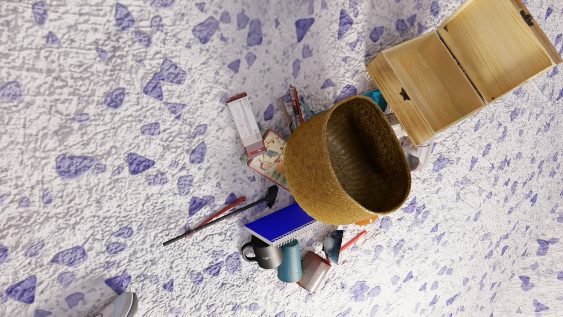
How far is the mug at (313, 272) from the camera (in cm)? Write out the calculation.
Edges: (320, 256), (302, 287)
Physical size ≈ 11.8 cm
Size in pixels = √((320 - 302)² + (287 - 256)²) = 36 px
Focal length ≈ 400 px
Distance = focal length · physical size / size in pixels = 400 · 11.8 / 36 = 131.1 cm
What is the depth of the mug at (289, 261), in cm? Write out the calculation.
Edges: (288, 242), (290, 282)
Physical size ≈ 12.3 cm
Size in pixels = √((290 - 288)² + (282 - 242)²) = 40 px
Distance = focal length · physical size / size in pixels = 400 · 12.3 / 40 = 123.0 cm
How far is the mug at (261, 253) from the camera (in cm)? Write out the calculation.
Edges: (243, 245), (281, 262)
Physical size ≈ 12.2 cm
Size in pixels = √((281 - 243)² + (262 - 245)²) = 42 px
Distance = focal length · physical size / size in pixels = 400 · 12.2 / 42 = 116.2 cm
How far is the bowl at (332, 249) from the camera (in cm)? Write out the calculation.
Edges: (336, 230), (331, 263)
Physical size ≈ 11.1 cm
Size in pixels = √((336 - 331)² + (263 - 230)²) = 33 px
Distance = focal length · physical size / size in pixels = 400 · 11.1 / 33 = 134.5 cm
